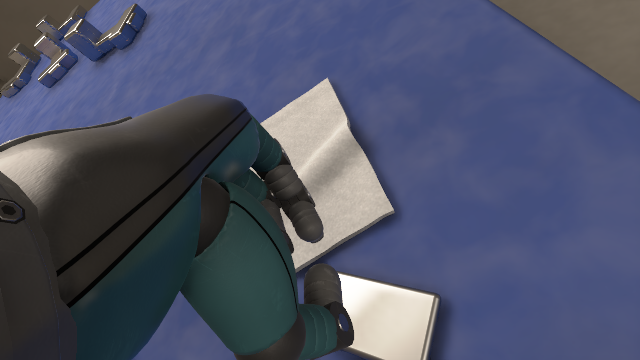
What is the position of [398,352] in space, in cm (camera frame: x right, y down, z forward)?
(4.6, 10.2, 21.8)

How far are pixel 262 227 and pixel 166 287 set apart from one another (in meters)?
0.029

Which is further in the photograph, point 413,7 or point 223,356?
point 413,7

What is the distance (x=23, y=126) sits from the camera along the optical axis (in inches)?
42.48

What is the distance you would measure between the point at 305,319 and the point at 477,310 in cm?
14.1

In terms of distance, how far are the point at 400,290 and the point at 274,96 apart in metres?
0.294

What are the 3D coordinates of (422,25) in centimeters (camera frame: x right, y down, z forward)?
(10.3, -15.6, 37.2)

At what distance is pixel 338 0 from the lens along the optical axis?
488 mm

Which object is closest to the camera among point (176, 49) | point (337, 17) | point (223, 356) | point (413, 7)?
point (223, 356)

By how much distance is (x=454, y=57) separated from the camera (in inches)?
12.87

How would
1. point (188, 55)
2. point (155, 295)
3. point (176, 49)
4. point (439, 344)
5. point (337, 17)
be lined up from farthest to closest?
point (176, 49)
point (188, 55)
point (337, 17)
point (439, 344)
point (155, 295)

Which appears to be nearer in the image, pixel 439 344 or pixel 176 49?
pixel 439 344

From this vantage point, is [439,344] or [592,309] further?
[439,344]

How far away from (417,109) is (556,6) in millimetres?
1329

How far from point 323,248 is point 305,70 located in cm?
24.2

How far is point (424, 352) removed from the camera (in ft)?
0.693

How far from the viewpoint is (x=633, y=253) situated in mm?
191

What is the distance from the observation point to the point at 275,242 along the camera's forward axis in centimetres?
9.6

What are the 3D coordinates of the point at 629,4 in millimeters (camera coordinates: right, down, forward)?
(957, -543, 1141)

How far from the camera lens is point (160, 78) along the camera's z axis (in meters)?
0.688

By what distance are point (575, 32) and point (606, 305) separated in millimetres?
1327

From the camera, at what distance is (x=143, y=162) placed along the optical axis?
0.072 m

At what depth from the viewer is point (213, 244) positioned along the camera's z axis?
0.086 meters
